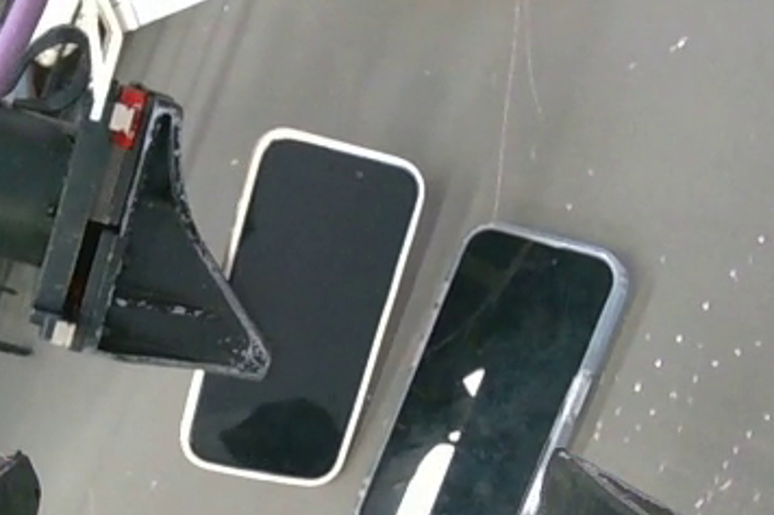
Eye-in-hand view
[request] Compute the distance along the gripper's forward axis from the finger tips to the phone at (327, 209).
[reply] 9.2 in.
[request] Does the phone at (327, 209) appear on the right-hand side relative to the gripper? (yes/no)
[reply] Yes.
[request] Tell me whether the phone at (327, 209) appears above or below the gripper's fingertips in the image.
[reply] Above.
